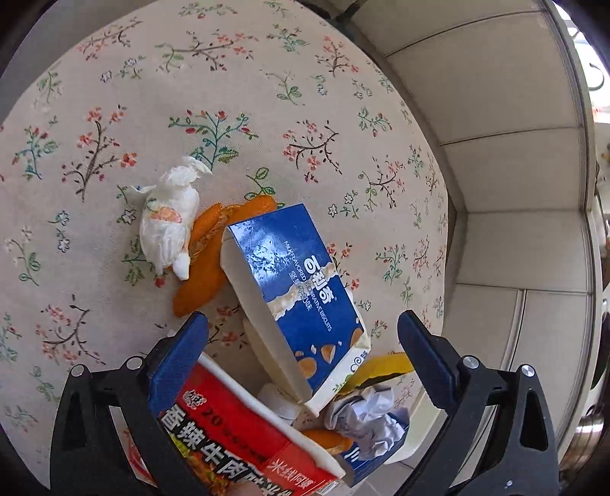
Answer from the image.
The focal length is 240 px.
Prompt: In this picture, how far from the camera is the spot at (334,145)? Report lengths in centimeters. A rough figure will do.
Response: 18

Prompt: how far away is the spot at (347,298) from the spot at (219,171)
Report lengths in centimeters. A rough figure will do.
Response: 11

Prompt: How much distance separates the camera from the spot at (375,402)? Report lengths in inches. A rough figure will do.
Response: 7

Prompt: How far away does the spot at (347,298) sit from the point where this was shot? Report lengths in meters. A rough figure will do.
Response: 0.14

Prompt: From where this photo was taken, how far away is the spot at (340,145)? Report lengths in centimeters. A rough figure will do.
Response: 19

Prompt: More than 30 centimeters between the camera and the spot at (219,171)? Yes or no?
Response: no

